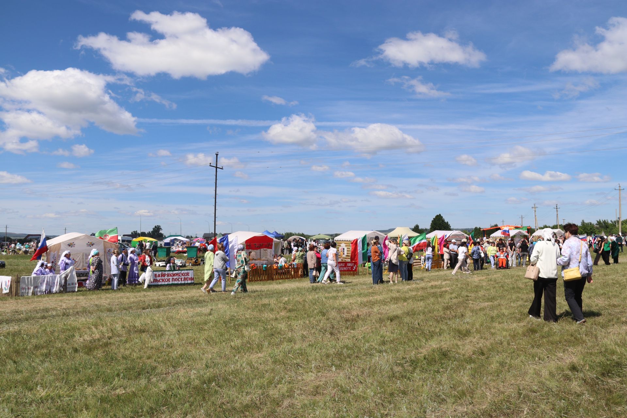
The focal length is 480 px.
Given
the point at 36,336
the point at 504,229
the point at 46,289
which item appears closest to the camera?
the point at 36,336

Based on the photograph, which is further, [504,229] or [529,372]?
[504,229]

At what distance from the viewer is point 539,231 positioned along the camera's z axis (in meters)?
45.3

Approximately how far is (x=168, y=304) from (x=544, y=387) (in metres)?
10.2

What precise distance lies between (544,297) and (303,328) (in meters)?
4.05

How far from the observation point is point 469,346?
22.4ft

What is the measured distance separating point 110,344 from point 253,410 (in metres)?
3.78

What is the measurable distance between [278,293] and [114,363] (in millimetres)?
8510

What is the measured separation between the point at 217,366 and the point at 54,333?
3.84m

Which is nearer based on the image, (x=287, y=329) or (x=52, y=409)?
(x=52, y=409)

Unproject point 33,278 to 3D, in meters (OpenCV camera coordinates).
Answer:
(-9.73, 2.40, 16.78)

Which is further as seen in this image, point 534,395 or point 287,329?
point 287,329

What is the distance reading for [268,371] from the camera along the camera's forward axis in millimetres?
6211

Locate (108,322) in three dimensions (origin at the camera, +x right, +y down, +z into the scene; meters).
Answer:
(-3.90, 2.16, 9.21)

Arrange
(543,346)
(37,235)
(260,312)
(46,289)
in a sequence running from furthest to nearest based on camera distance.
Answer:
(37,235) > (46,289) > (260,312) > (543,346)

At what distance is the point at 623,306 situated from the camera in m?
9.65

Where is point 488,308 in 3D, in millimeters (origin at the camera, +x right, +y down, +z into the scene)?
(3543, 2004, 9766)

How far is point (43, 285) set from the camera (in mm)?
17125

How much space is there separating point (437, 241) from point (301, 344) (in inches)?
947

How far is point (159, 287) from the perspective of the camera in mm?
19344

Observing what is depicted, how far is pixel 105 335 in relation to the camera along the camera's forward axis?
26.9 feet

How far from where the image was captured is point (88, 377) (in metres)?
6.12

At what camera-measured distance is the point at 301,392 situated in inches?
215
